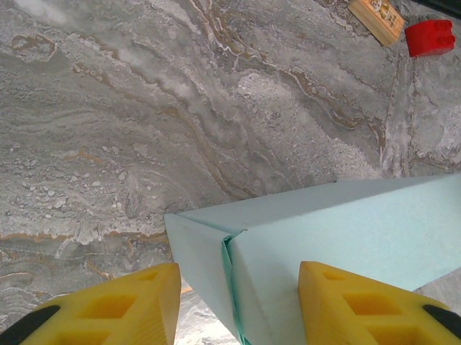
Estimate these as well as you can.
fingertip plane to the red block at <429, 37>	266 mm
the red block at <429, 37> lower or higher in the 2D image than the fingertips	higher
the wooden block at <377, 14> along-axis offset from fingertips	243 mm
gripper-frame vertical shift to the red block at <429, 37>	up 74 mm
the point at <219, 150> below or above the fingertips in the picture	above
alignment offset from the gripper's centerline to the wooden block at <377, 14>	right 134 mm; up 94 mm
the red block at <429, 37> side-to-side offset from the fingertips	right 205 mm
